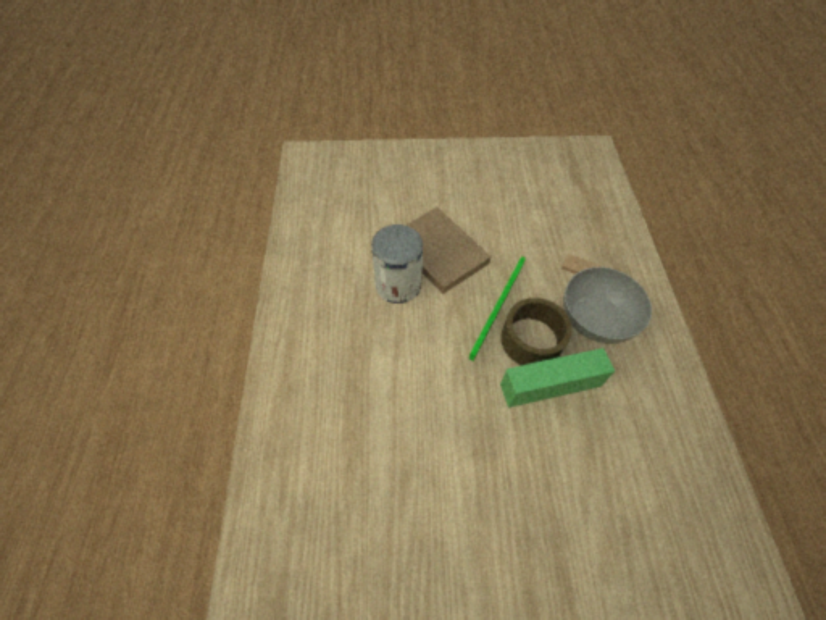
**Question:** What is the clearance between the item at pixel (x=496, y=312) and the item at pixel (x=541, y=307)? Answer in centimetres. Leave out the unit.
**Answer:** 1.7

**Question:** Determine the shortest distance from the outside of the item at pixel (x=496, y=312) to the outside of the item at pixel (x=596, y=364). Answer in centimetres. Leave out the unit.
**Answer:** 5.1

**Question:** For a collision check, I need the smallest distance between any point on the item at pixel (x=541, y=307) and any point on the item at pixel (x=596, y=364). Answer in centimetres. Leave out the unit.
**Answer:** 1.0

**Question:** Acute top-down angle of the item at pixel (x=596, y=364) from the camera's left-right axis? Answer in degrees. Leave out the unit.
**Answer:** 13

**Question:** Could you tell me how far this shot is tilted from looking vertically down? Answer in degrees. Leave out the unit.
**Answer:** 32

